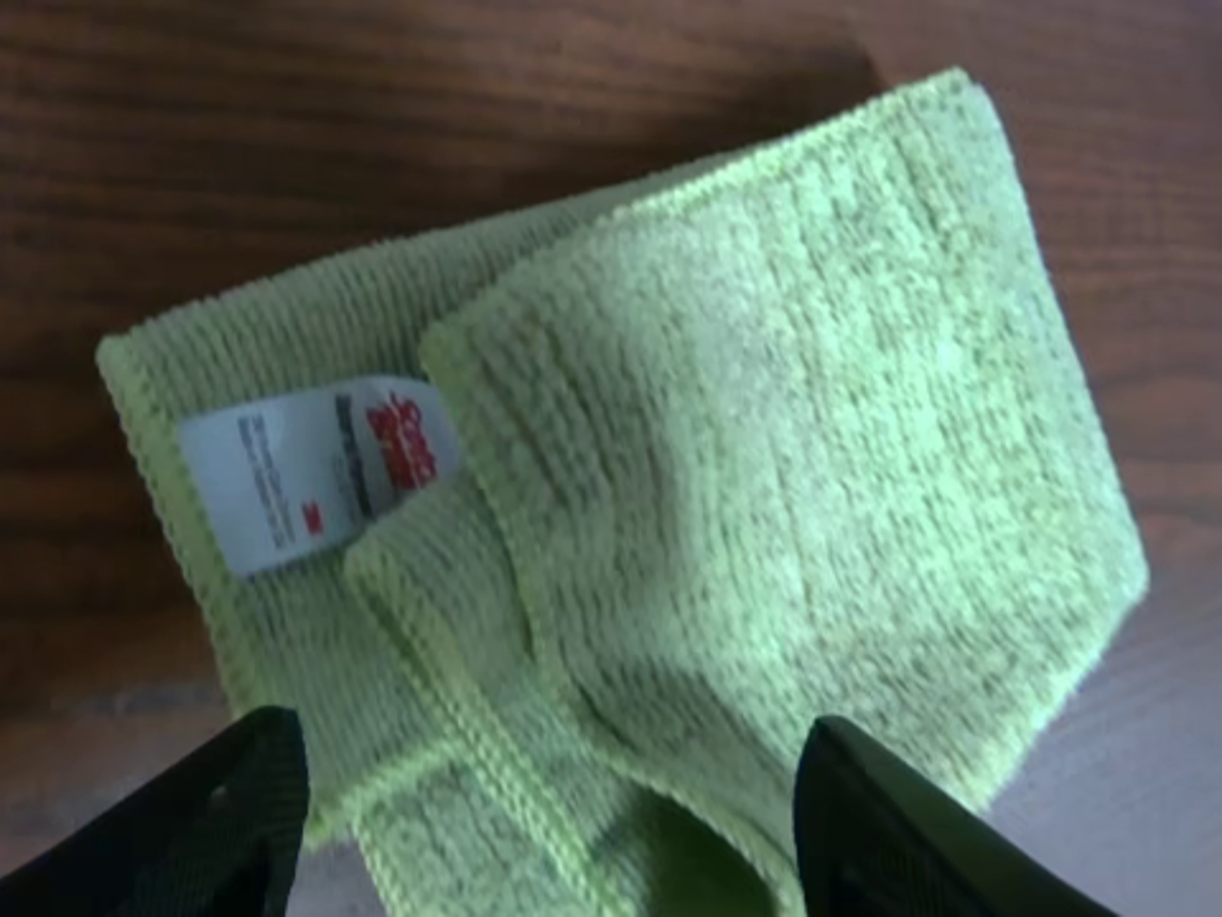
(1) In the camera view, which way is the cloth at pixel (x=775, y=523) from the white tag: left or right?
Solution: Right.
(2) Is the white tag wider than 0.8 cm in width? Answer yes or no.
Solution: Yes.
